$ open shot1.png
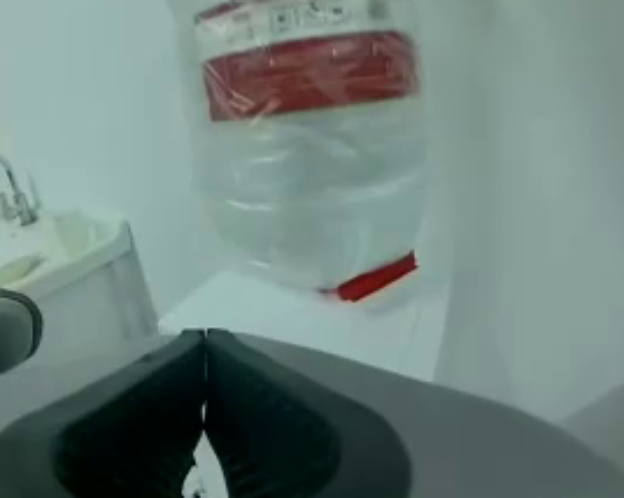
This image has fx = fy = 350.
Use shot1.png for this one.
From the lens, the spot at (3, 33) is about 68.7 centimetres away.
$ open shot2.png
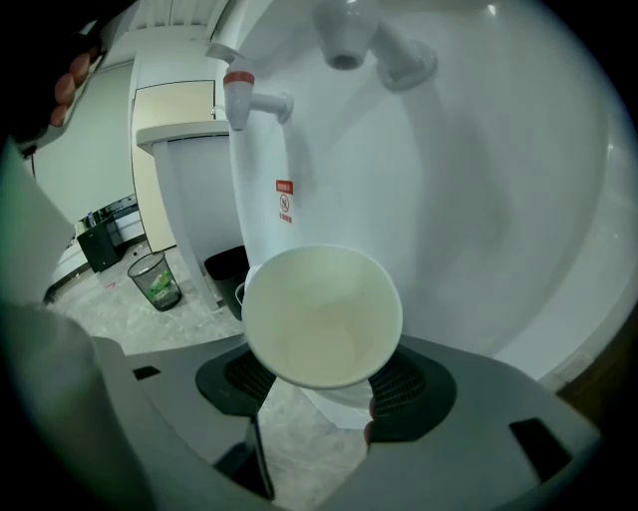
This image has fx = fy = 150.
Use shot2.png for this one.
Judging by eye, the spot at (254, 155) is 15.4 centimetres from the camera.
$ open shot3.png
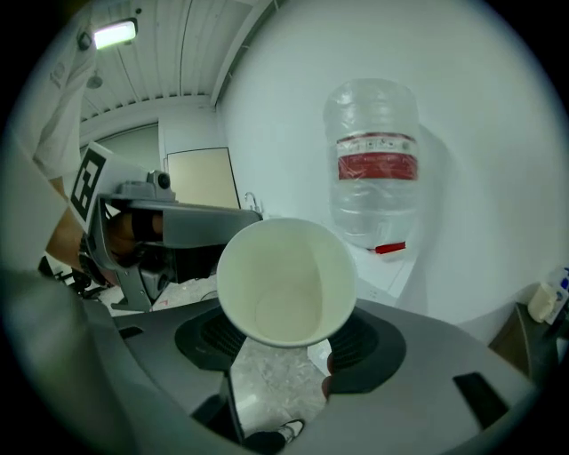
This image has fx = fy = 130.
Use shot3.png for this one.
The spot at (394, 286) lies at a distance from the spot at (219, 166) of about 218.1 centimetres.
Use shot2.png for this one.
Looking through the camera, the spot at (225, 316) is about 69.3 centimetres away.
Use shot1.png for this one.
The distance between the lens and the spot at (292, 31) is 22.9 centimetres.
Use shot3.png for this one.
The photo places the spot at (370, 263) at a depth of 30.7 centimetres.
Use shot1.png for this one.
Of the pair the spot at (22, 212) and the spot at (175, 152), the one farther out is the spot at (22, 212).
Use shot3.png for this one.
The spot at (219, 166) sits 174.9 centimetres from the camera.
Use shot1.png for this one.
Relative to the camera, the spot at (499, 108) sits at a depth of 41.3 centimetres.
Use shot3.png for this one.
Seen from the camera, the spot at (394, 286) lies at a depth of 23.1 centimetres.
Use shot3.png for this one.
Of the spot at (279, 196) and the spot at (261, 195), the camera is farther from the spot at (261, 195).
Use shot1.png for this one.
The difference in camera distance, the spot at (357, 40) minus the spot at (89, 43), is -34.8 centimetres.
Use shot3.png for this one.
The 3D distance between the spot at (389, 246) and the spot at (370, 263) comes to 6.7 centimetres.
